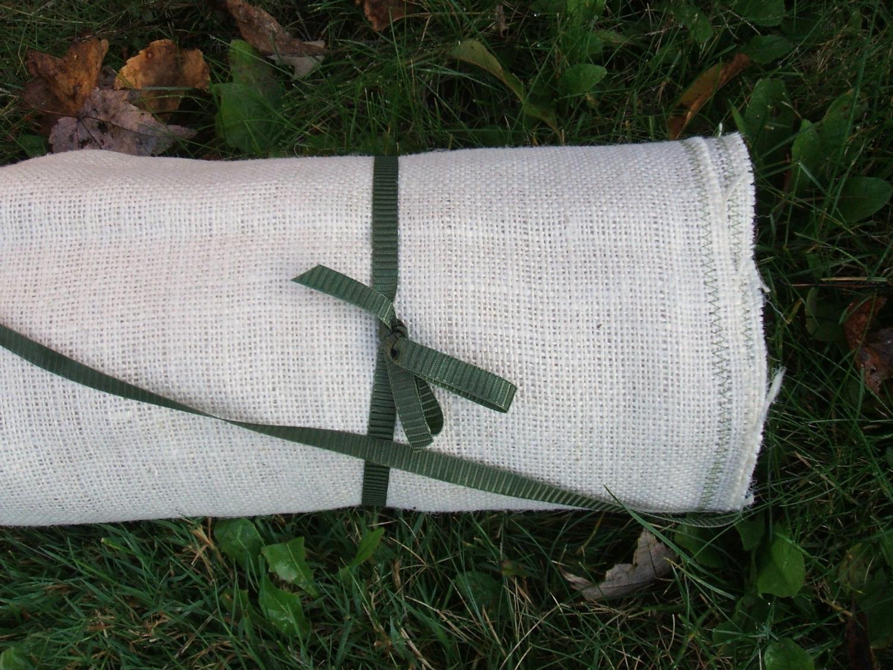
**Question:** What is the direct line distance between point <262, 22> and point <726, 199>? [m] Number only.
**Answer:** 0.23

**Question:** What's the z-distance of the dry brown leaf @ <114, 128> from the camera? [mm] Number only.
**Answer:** 438

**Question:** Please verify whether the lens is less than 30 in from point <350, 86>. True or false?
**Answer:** True

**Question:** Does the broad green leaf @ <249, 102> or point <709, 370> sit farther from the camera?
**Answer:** broad green leaf @ <249, 102>

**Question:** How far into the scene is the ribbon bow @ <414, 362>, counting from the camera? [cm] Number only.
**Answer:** 32

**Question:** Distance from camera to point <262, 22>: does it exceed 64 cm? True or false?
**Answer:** False

